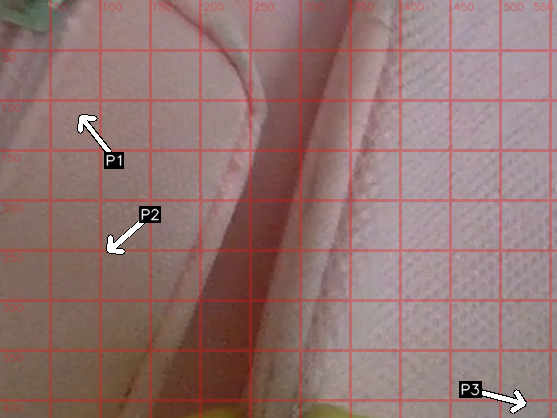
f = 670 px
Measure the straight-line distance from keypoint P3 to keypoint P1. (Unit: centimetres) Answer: 8.5
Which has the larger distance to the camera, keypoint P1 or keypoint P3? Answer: keypoint P3
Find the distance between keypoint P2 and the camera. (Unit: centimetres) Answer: 9.3
